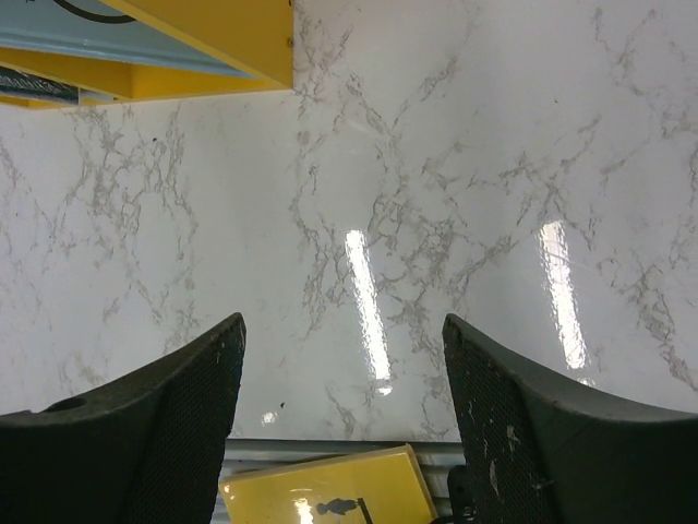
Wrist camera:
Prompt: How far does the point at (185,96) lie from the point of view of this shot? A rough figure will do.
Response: Roughly 410 mm from the viewpoint.

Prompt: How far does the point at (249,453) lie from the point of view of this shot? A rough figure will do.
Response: 441 mm or so.

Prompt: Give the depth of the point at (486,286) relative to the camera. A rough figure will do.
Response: About 336 mm from the camera.

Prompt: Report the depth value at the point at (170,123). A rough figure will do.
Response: The point at (170,123) sits about 425 mm away.

